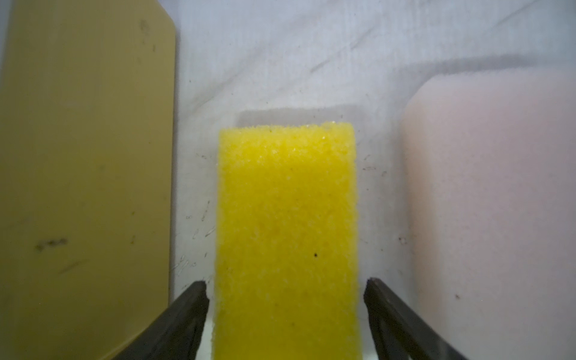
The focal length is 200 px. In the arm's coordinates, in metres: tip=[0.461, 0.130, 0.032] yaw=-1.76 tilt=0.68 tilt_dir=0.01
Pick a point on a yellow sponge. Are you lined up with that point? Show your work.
Yellow sponge: pixel (286, 278)
Where the gripper would land if it went straight down: (285, 291)
Offset right in the picture ≈ 0.001 m
Offset up in the picture ≈ 0.006 m
Picture right, in the arm's axes = (cos(yaw), sin(yaw)) = (cos(-1.76), sin(-1.76)) = (-0.188, -0.982)
Picture up, in the arm's axes = (-sin(yaw), cos(yaw)) = (0.982, -0.188)
Move = offset right × picture right + offset up × picture up = 0.001 × (-0.188, -0.982) + 0.006 × (0.982, -0.188) = (0.006, -0.002) m
Goal = tip + move = (0.461, 0.130) + (0.006, -0.002) = (0.467, 0.128) m
Length of the move = √(0.006² + (-0.002)²) = 0.006 m
Lined up (within 0.02 m)? 0.006 < 0.02, so yes
